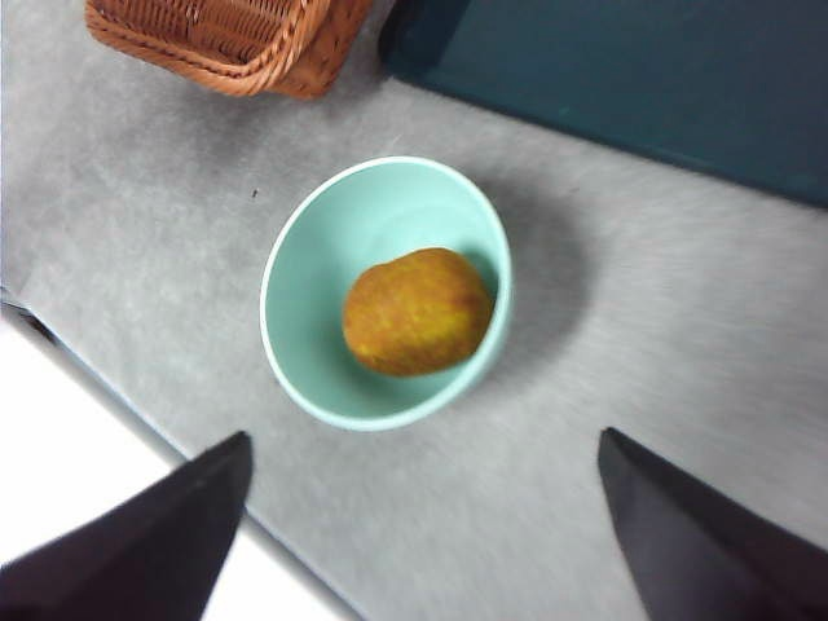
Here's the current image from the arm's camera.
Input: In the wrist camera image, does the bowl at pixel (309, 278) need to be moved right or left to be at the dark teal slab at pixel (621, 79)?
Output: Right
Input: Would the fingertips end up beyond the dark teal slab at pixel (621, 79) if the gripper moved forward exactly 300 mm?
Output: Yes
Input: In this photo, which way must the dark teal slab at pixel (621, 79) travel vertically to reach the bowl at pixel (309, 278): up or down?
Output: Down
Input: Suppose the gripper extends 120 mm forward. Do the fingertips end up beyond the point level with the bowl at pixel (309, 278)?
Output: No
